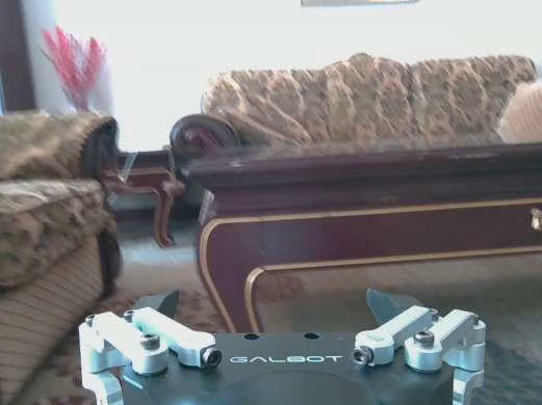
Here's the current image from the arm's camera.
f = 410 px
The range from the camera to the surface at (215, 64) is 104.3 in.
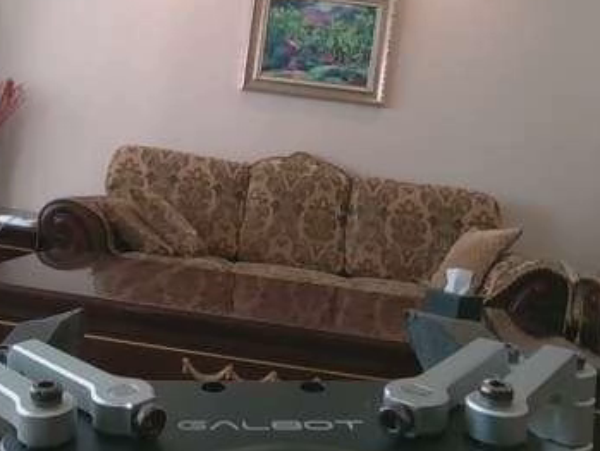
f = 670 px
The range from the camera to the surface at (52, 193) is 143.2 in.
